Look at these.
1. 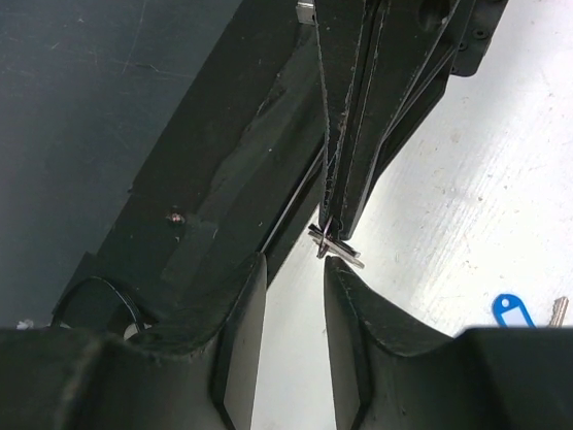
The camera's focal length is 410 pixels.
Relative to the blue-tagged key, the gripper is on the left.
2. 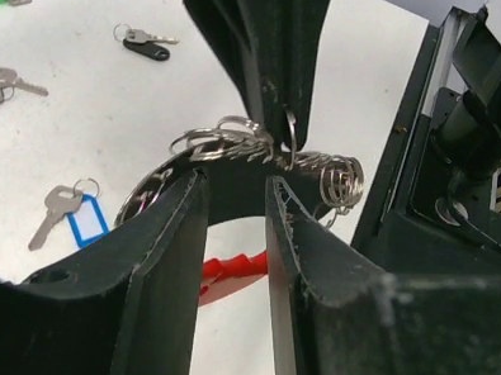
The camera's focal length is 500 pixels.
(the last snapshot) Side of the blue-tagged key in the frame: left.
